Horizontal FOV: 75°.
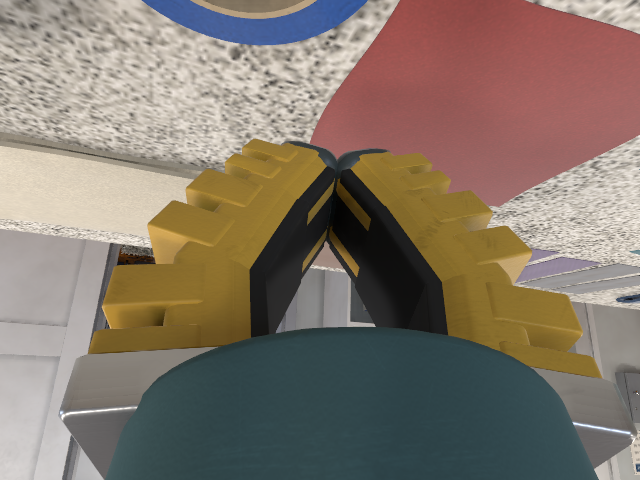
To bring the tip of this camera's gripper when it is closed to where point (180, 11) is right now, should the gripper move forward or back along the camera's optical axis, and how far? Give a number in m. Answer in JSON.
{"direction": "forward", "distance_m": 0.055}

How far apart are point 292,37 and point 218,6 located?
1.30 inches

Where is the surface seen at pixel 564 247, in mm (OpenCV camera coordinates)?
(316, 10, 535)

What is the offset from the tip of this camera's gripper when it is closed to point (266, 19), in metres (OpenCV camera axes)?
(-0.026, -0.085, 0.058)

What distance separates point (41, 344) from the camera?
1938 millimetres

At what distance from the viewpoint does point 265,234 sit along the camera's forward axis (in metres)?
0.085

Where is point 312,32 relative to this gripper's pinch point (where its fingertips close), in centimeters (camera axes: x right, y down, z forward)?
(-0.7, -8.3, 6.3)

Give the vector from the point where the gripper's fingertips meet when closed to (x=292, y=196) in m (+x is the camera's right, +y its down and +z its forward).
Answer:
(-0.010, -0.002, -0.022)

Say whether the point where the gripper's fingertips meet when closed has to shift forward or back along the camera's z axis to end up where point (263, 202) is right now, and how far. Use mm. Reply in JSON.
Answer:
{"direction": "back", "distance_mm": 28}

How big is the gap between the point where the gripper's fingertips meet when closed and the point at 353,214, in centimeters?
1.2

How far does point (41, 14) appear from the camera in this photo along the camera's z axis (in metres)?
0.209

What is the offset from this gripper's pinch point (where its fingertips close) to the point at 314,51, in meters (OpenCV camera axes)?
(-0.006, -0.095, 0.108)

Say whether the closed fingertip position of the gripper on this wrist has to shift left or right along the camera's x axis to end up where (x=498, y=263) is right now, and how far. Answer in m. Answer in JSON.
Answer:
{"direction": "right", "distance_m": 0.033}

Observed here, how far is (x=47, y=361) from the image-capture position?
6.377 ft

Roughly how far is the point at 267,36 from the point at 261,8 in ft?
0.043

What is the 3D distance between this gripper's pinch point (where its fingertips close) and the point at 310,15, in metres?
0.102

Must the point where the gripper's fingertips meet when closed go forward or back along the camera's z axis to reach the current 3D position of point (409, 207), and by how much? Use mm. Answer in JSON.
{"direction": "back", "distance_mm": 23}

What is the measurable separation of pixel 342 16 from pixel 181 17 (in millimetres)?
68

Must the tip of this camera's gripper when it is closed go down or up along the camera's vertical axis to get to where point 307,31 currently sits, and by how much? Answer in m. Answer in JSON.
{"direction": "up", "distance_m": 0.083}

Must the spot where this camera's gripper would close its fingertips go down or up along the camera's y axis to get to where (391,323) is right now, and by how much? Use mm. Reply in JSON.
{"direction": "down", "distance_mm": 28}
